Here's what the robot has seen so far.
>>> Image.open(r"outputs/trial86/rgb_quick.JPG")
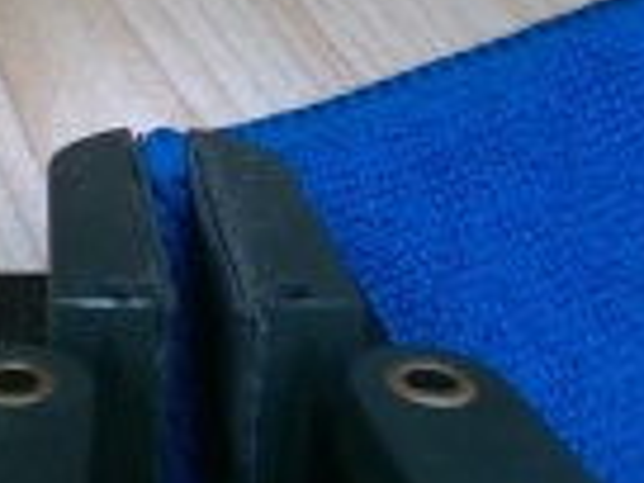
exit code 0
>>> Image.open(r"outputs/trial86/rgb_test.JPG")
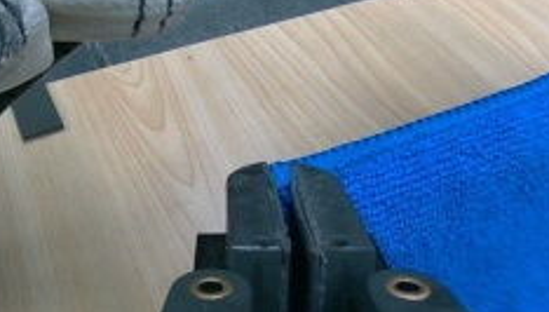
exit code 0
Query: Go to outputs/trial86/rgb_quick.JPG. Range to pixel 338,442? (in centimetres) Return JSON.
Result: {"result_cm": 7.4}
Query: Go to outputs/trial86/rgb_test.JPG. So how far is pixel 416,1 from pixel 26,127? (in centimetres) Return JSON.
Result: {"result_cm": 25.7}
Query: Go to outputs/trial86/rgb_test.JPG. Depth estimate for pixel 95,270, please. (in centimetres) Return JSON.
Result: {"result_cm": 19.9}
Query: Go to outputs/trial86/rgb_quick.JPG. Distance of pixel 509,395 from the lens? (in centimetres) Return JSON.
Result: {"result_cm": 7.3}
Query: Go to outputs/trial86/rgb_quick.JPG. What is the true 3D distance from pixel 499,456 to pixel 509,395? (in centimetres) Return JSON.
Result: {"result_cm": 0.7}
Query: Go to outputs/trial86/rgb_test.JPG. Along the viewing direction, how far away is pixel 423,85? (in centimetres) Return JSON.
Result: {"result_cm": 29.4}
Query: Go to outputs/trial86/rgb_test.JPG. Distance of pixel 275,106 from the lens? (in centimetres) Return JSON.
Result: {"result_cm": 27.3}
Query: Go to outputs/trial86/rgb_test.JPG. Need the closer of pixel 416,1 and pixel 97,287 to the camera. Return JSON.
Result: {"result": "pixel 97,287"}
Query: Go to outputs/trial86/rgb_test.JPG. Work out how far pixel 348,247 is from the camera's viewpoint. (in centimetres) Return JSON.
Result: {"result_cm": 7.5}
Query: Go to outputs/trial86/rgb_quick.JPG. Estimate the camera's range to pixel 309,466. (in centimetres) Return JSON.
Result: {"result_cm": 7.9}
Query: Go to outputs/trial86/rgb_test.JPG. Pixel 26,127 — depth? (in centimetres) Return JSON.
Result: {"result_cm": 24.7}
